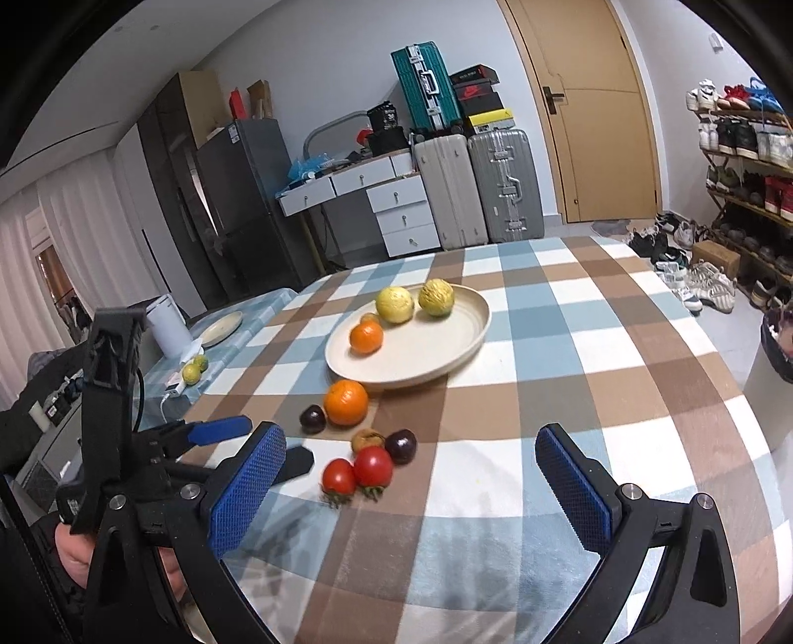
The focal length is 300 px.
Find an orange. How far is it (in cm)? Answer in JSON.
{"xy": [345, 403], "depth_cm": 26.0}
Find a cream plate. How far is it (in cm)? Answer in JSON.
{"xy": [420, 349], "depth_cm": 34.3}
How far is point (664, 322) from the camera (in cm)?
25.5
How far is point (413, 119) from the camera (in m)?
1.43
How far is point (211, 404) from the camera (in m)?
0.38
